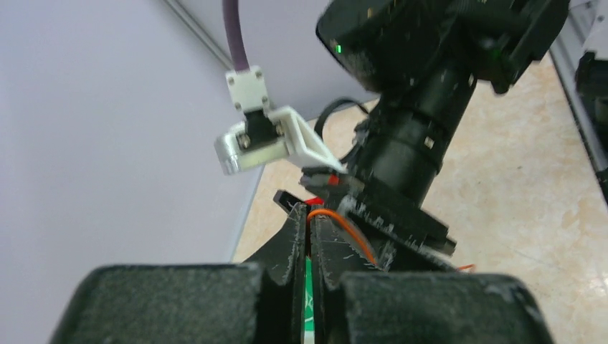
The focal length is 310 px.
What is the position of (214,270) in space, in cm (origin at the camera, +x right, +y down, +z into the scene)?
(-1.1, 1.1, 3.5)

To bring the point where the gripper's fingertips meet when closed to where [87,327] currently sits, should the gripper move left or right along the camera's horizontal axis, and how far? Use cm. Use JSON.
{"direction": "left", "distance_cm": 2.2}

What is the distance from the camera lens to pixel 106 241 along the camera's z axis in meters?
0.571

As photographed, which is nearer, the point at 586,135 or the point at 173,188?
the point at 586,135

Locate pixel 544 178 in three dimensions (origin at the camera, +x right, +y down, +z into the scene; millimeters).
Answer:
(363, 9, 472)

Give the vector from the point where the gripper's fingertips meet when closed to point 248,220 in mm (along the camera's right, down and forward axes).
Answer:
(-160, 108, 668)

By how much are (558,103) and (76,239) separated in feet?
2.842

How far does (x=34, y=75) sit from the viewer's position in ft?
1.740

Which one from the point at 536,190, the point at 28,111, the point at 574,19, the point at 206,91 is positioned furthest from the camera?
the point at 206,91

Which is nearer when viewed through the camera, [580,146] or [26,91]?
[580,146]

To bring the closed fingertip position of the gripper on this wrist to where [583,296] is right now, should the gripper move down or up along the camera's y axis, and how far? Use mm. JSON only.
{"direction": "down", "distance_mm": 132}

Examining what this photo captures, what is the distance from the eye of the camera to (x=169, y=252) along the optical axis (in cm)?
66.8

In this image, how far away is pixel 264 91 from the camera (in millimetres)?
153

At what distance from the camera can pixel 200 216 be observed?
747mm

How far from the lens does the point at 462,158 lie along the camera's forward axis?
57.1 cm

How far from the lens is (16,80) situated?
510 mm

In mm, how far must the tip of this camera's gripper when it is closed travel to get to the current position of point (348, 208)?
20

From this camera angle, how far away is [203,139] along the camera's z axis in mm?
791

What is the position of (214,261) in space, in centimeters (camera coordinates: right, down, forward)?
(-23.1, 21.9, 75.8)

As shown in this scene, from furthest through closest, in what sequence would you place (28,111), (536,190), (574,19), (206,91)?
(206,91) → (574,19) → (28,111) → (536,190)

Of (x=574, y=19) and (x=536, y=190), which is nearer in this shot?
(x=536, y=190)

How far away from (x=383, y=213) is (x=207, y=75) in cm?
81.2

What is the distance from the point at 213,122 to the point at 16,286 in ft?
1.670

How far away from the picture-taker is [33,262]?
18.98 inches

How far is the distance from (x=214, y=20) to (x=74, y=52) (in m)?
0.342

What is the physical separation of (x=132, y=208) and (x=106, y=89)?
0.247 metres

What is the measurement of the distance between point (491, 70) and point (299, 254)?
195 millimetres
